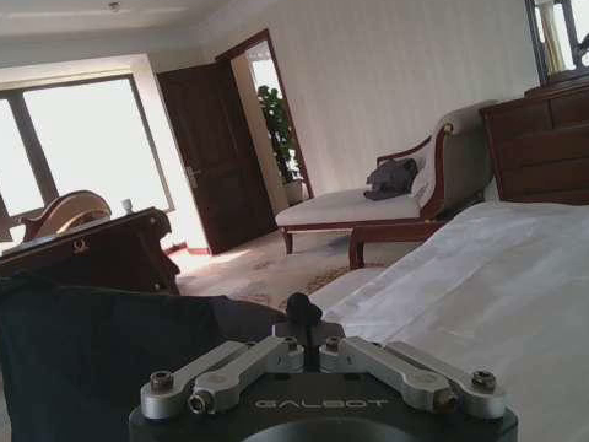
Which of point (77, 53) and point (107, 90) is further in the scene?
point (107, 90)

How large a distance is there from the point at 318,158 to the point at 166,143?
1.688m

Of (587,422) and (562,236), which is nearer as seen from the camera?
(587,422)

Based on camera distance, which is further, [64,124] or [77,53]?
[64,124]

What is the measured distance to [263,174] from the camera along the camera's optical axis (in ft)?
18.338

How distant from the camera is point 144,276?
3.639 m

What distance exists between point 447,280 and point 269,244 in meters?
3.905

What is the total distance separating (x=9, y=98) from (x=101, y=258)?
109.70 inches

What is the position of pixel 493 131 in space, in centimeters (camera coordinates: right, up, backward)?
(121.0, 54.1, -293.6)

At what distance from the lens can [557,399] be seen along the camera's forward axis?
0.606 metres

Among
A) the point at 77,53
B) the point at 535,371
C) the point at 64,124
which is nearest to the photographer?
the point at 535,371

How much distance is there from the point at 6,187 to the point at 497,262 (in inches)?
202.16

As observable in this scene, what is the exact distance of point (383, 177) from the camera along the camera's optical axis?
3.564 meters

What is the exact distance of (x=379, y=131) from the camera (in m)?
4.081

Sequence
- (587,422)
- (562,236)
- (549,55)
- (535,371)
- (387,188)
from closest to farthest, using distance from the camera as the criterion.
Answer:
1. (587,422)
2. (535,371)
3. (562,236)
4. (549,55)
5. (387,188)

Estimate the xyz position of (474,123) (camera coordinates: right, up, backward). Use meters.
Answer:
(1.094, 0.594, -2.943)

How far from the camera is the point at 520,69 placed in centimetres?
315.5

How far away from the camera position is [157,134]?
5202 mm

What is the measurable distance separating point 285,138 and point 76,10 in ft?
8.261

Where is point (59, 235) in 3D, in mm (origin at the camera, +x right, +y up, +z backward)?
(-1525, -92, -3061)

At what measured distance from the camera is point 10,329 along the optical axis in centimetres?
43.8

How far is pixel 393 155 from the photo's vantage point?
396.2cm

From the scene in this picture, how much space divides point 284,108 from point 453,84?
2.214 meters
